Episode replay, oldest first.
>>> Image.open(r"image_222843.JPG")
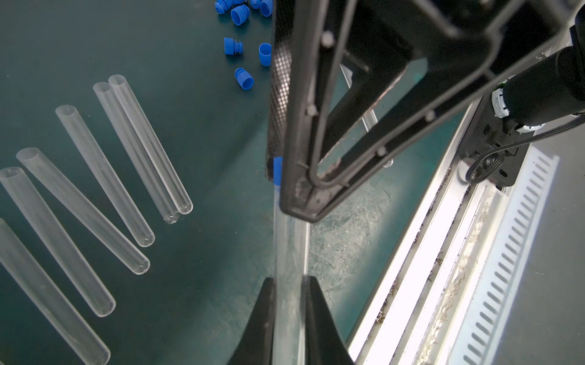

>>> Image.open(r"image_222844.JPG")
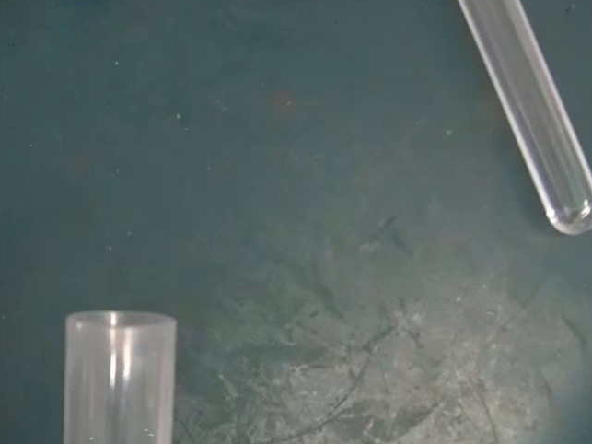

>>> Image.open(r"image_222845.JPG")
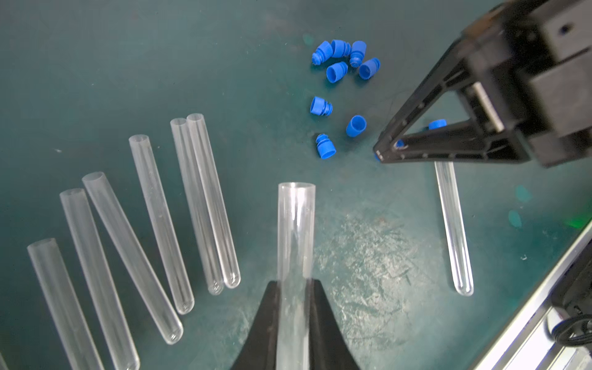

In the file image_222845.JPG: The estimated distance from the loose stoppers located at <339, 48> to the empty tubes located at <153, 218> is 24 cm.
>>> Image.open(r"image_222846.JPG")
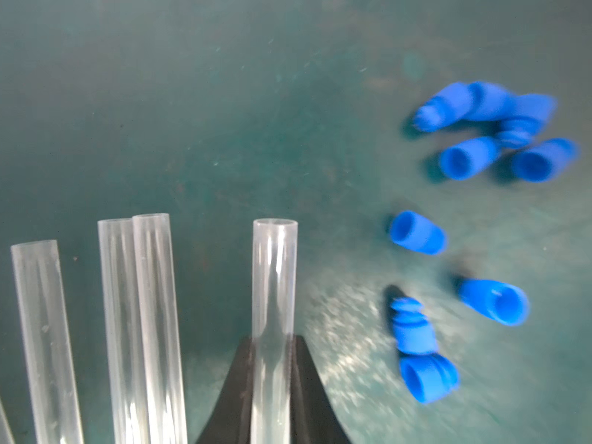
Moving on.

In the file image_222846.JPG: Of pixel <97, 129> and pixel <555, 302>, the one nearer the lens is pixel <97, 129>.
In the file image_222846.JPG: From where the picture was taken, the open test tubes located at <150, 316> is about 11 cm away.
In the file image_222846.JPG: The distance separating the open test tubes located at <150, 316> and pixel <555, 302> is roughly 19 cm.
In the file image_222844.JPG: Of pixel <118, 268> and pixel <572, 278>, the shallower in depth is pixel <118, 268>.
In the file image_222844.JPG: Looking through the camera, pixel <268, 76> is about 22 cm away.
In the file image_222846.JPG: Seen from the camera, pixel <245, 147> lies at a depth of 12 cm.
